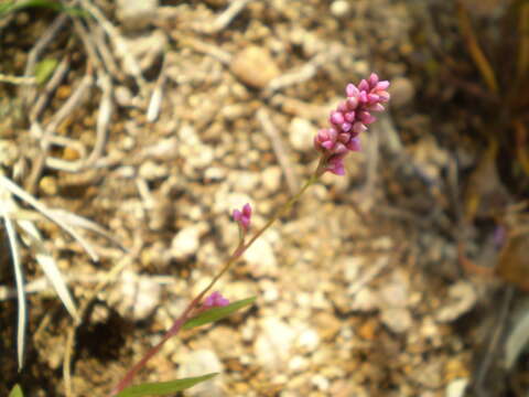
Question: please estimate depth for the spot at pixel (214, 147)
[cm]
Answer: Estimated at 25.1 centimeters.

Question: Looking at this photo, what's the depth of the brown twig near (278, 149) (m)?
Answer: That's 0.258 meters.

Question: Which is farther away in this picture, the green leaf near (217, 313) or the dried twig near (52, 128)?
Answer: The dried twig is the farther one.

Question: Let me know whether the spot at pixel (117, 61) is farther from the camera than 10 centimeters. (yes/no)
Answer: yes

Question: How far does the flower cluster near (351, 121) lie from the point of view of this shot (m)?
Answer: Around 0.194 meters.

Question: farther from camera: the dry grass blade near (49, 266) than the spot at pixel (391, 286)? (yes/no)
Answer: no

